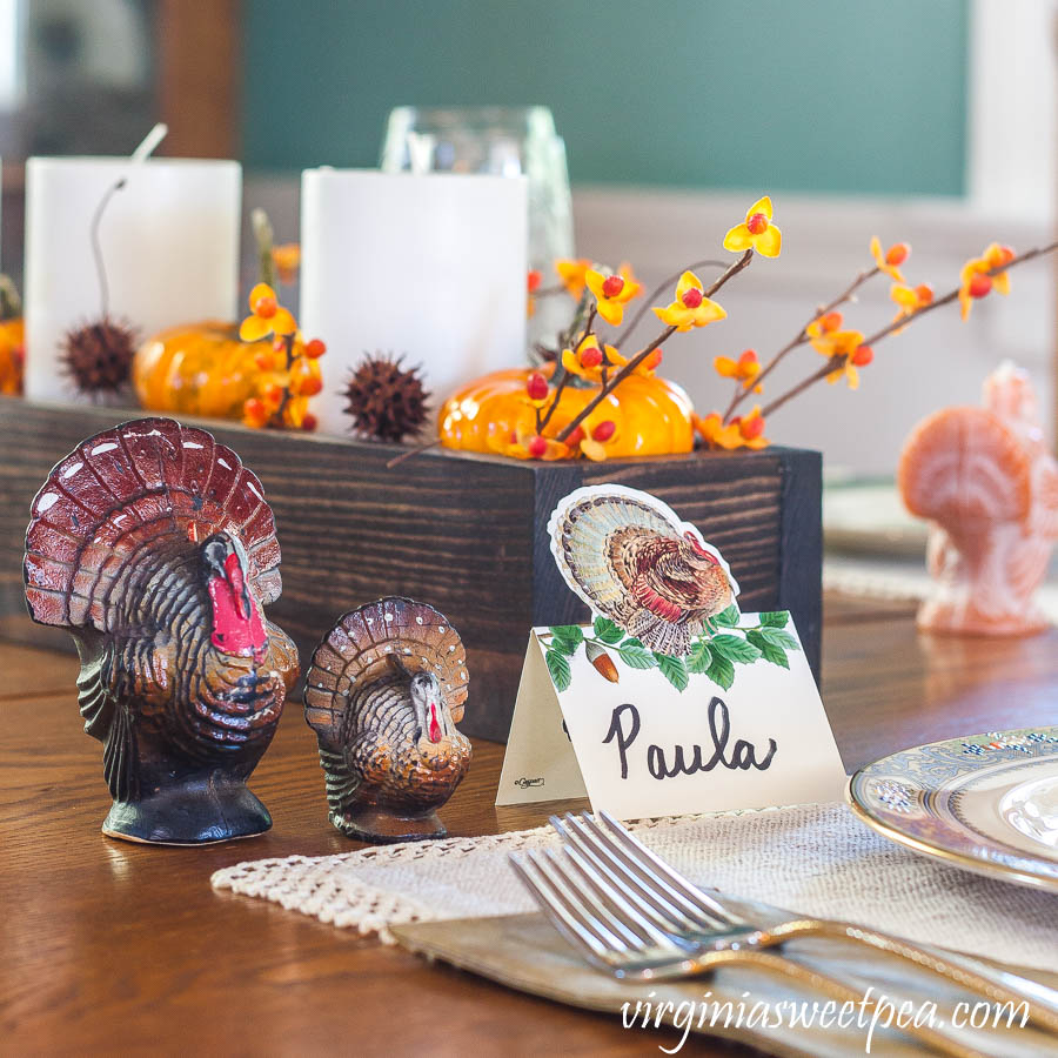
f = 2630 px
Width of the spiky sweet gum ball at (386, 399) please.
Answer: approx. 1.2 inches
what length is the ceramic turkey at (165, 623)
Answer: approx. 4.4 inches
Quick one: is the ceramic turkey at (165, 623) under 1.6 inches wide?
Answer: no
How long would the orange ceramic pumpkin at (625, 407) be if I held it up to a ruler?
Answer: approx. 3.2 inches
Test: the white pillar candle at (412, 276) width greater than 4.1 inches?
Answer: no
How broad is the turkey's fanned tail at (139, 515)?
Answer: approx. 2.6 inches
